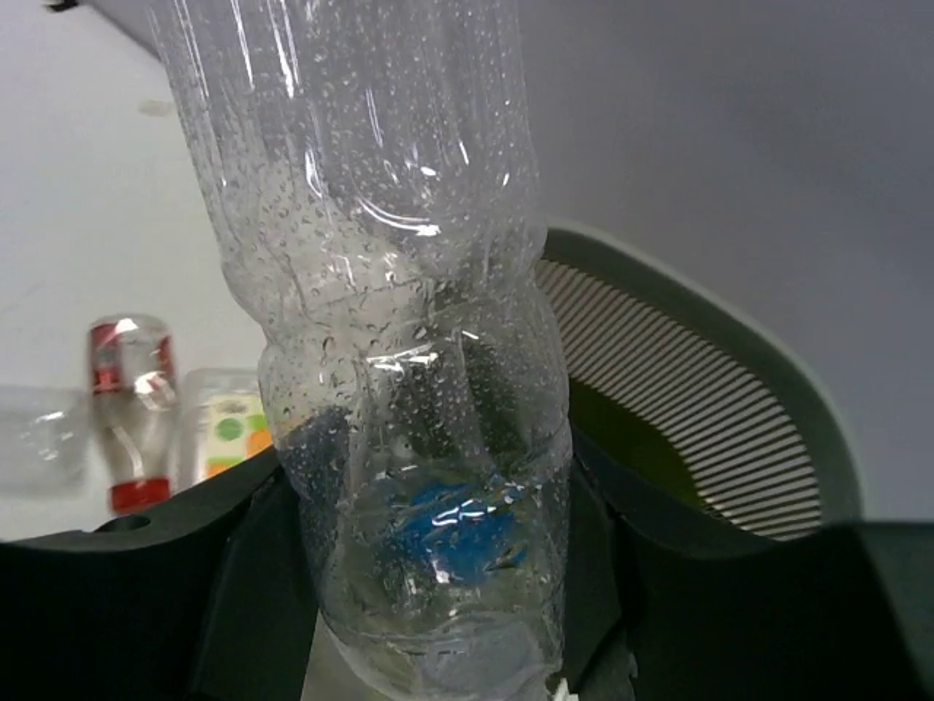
Question: What's the along-axis gap between the gripper tips and the cap near (134, 495)?
A. 42.2 centimeters B. 20.1 centimeters C. 9.6 centimeters D. 4.6 centimeters
Answer: C

Question: so is the cap near (134, 495) left of the tool tip or what
A. No B. Yes
Answer: B

